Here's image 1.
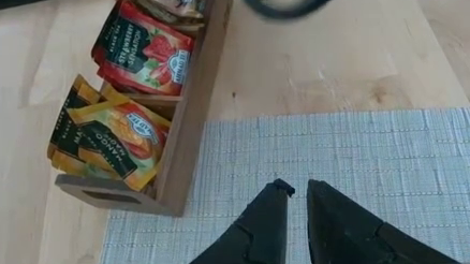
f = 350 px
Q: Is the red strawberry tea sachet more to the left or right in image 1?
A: Left.
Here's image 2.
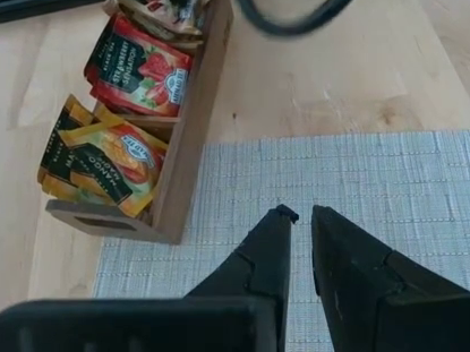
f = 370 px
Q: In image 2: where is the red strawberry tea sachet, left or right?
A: Left.
